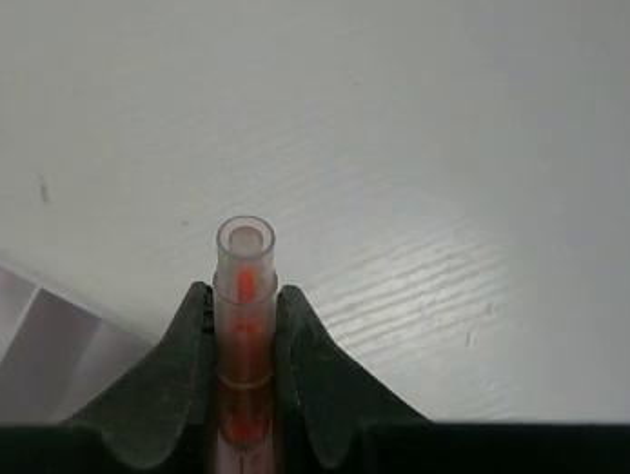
the point at (127, 39) depth estimate: 0.286 meters
distance camera to the point at (567, 293): 0.287 meters
depth reading for the point at (389, 89): 0.293 meters
the point at (282, 278) camera depth: 0.276 meters
the point at (383, 295) depth value: 0.279 meters
sensor-to-point at (521, 264) distance: 0.287 meters
depth of the point at (218, 162): 0.281 meters
